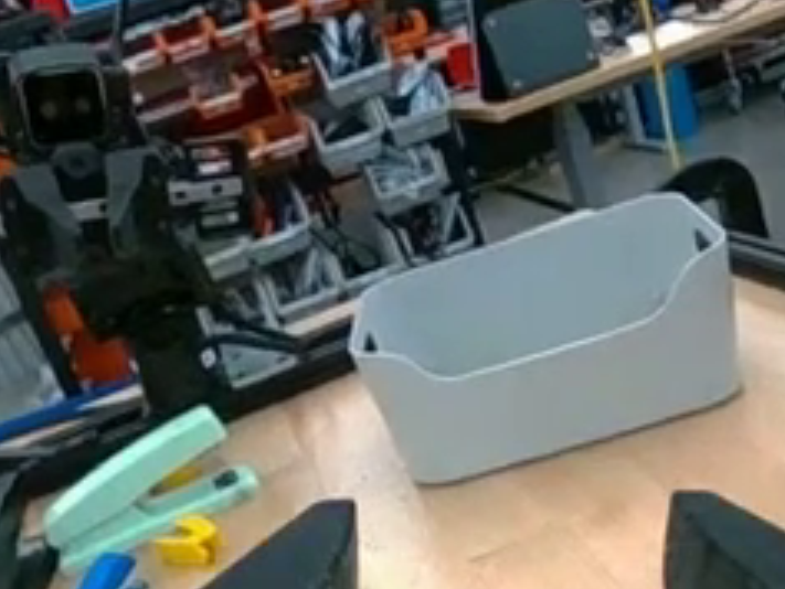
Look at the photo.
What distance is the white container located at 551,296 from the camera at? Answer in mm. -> 643 millimetres
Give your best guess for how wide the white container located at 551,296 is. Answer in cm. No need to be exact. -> 18 centimetres
